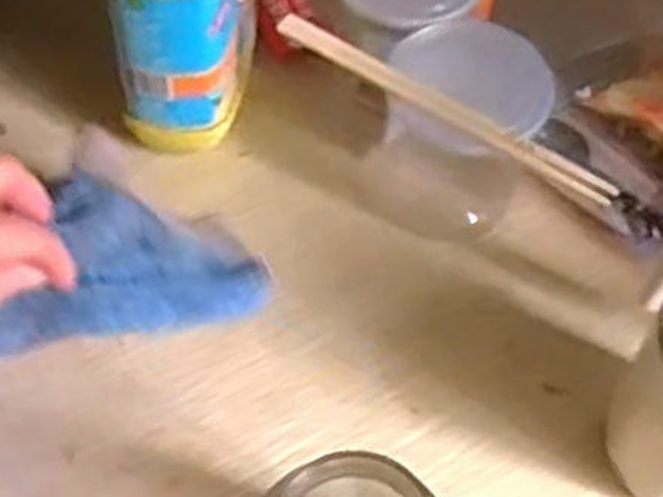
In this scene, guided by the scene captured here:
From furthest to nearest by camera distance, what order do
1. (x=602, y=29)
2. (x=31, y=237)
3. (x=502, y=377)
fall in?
1. (x=602, y=29)
2. (x=502, y=377)
3. (x=31, y=237)

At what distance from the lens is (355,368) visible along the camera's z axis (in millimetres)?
625

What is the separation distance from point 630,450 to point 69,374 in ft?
0.961

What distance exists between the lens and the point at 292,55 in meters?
0.727

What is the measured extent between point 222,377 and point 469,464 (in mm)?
140

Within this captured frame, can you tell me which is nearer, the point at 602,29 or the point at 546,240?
the point at 546,240

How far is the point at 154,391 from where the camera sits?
609mm

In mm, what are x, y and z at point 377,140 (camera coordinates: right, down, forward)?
(29, -66, 696)

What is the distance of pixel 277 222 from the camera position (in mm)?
671

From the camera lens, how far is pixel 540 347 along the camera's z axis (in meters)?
0.631

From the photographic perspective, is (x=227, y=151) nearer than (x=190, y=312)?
No

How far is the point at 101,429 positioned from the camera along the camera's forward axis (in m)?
0.597

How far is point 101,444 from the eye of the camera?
0.593 metres

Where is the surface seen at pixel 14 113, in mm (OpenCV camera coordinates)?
(-190, -82, 696)

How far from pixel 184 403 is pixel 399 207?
0.175 metres

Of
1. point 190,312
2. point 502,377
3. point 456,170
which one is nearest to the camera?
point 190,312

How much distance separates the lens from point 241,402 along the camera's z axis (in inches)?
24.08

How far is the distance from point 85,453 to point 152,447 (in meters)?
0.034

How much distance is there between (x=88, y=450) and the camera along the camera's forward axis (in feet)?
1.942

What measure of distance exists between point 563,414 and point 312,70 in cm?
26.9

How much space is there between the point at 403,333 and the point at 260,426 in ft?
0.313

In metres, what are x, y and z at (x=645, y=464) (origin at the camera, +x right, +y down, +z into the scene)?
(0.152, 0.105, 0.543)

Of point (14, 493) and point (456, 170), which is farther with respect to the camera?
point (456, 170)
